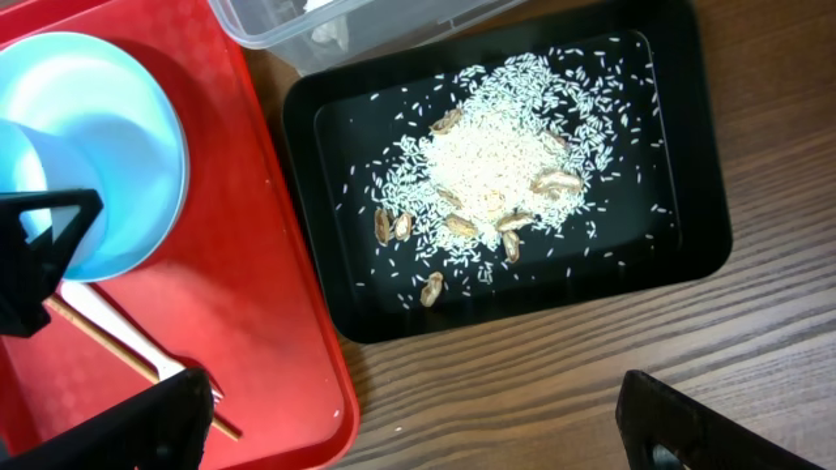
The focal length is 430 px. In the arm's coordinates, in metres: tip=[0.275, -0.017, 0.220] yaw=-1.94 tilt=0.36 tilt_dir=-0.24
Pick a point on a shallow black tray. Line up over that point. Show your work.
Shallow black tray: pixel (341, 125)
Going straight down, the gripper lands at: (429, 257)
Gap right in the image ≈ -0.067 m
Gap up in the image ≈ 0.098 m
Image right, in the arm's axes = (cos(yaw), sin(yaw)) = (cos(-1.94), sin(-1.94)) = (-0.361, -0.933)
Image up, in the arm's axes = (-sin(yaw), cos(yaw)) = (0.933, -0.361)
Move = gap right × image right + gap up × image up = -0.067 × (-0.361, -0.933) + 0.098 × (0.933, -0.361) = (0.116, 0.027) m
New position = tip + move = (0.275, -0.017) + (0.116, 0.027) = (0.391, 0.010) m
Distance to move = √(0.116² + 0.027²) = 0.119 m
Lined up to begin with (within 0.02 m)? 0.119 ≥ 0.02, so no
